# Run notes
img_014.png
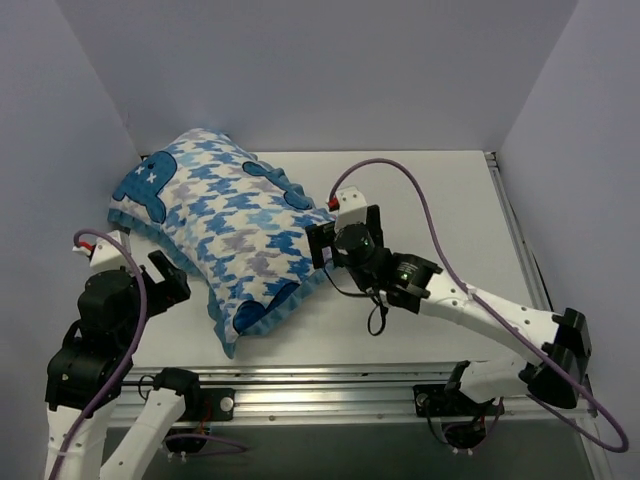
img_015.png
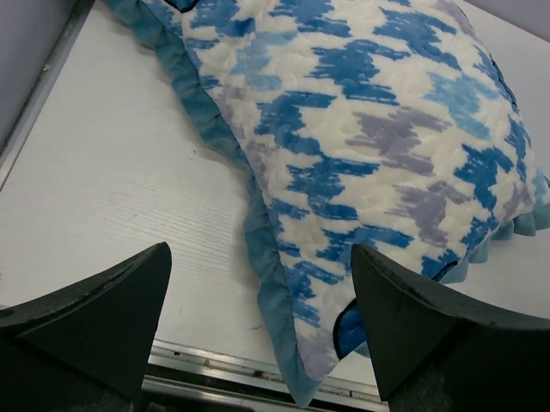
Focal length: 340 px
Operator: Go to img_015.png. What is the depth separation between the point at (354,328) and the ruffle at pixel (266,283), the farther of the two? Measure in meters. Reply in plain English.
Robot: From the camera, the ruffle at pixel (266,283) is more distant than the point at (354,328) by 0.065 m.
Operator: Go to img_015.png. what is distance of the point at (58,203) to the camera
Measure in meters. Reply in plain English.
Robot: The distance between the camera and the point at (58,203) comes out to 0.386 m.
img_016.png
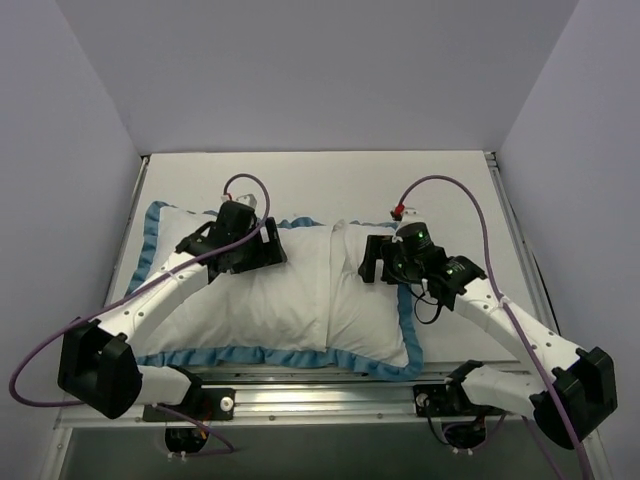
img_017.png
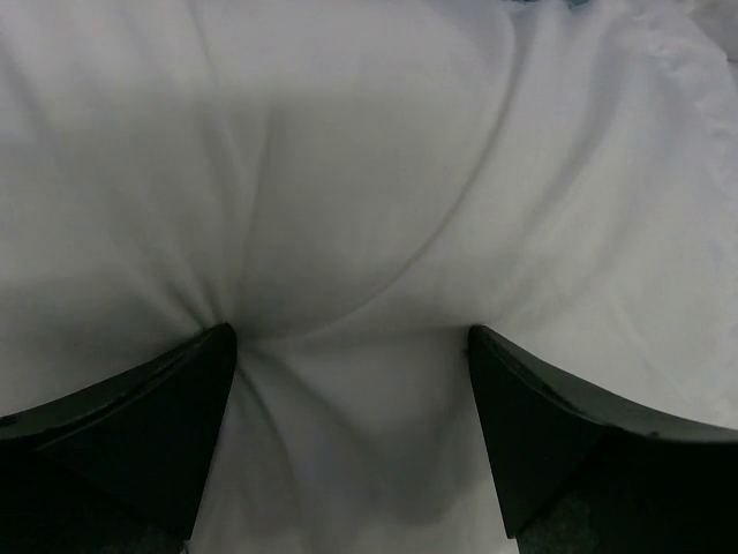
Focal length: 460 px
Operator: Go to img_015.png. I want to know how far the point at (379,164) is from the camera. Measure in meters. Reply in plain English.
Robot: The camera sees the point at (379,164) at a depth of 0.302 m.
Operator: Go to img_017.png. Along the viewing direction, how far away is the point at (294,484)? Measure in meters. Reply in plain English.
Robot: The distance between the camera and the point at (294,484) comes out to 0.135 m.
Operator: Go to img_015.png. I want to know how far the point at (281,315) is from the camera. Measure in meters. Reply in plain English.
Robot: The camera sees the point at (281,315) at a depth of 0.336 m.
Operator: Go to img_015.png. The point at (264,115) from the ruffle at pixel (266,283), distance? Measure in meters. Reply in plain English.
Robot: Taking depth into account, the point at (264,115) and the ruffle at pixel (266,283) are 0.173 m apart.
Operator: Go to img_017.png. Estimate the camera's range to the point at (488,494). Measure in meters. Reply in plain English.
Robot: Looking through the camera, the point at (488,494) is about 0.164 m away.
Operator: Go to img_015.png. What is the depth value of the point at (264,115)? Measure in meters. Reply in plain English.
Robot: The scene depth at the point at (264,115) is 0.343 m.
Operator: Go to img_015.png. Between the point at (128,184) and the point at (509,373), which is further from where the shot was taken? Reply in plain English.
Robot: For the point at (509,373) versus the point at (128,184), the deeper object is the point at (128,184).
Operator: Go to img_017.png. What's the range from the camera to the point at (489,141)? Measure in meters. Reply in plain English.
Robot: The point at (489,141) lies at roughly 0.155 m from the camera.
